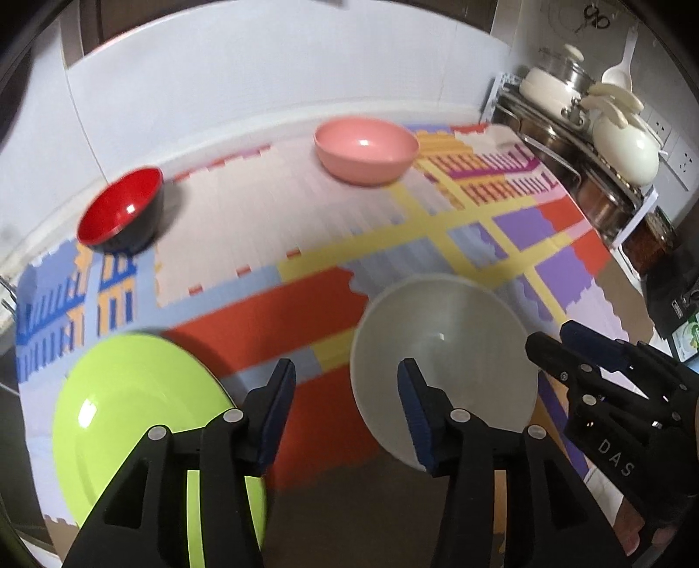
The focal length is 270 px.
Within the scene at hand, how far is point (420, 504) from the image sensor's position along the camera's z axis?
0.465ft

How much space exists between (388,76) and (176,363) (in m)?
0.467

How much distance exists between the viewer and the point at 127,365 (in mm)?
157

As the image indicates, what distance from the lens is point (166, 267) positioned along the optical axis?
0.226 m

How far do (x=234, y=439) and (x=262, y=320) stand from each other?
14.8cm

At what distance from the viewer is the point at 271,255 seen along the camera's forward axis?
0.240 meters

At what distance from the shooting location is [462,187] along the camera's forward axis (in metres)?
0.325

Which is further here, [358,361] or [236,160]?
[236,160]

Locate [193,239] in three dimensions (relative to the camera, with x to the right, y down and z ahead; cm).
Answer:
(-16.1, -6.1, 24.5)

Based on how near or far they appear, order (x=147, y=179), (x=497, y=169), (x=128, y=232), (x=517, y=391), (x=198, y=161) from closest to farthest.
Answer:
1. (x=517, y=391)
2. (x=128, y=232)
3. (x=147, y=179)
4. (x=198, y=161)
5. (x=497, y=169)

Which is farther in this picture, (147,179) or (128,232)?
(147,179)

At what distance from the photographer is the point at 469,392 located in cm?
18.0

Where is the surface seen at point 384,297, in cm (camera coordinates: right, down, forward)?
(2.3, 0.0, 16.4)

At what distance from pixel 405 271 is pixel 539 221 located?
0.847 feet

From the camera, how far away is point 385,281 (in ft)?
0.771

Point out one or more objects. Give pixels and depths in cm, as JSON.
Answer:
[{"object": "grey bowl", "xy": [441, 350], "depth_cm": 19.9}, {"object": "red bowl", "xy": [125, 210], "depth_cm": 22.9}, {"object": "green plate", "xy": [131, 420], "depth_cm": 14.5}]

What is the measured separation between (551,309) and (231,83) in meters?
0.469

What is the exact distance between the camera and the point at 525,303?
0.770 feet
